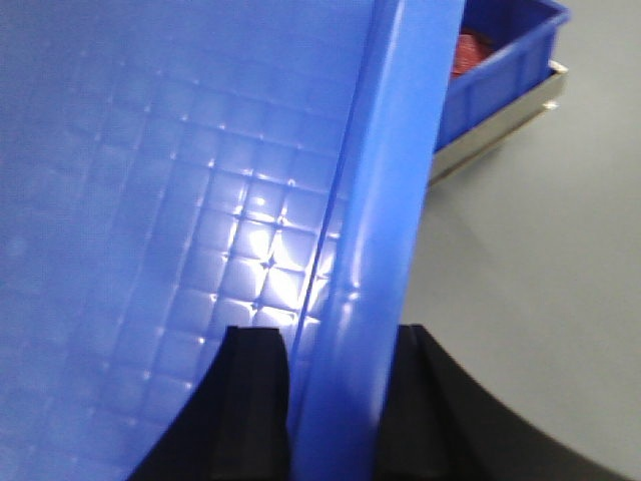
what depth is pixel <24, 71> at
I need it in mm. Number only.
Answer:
297
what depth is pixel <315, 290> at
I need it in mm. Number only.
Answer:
273
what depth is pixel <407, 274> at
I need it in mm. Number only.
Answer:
111
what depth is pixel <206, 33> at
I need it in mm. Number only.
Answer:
291
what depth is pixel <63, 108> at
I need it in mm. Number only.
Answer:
285
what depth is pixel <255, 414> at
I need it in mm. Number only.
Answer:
83
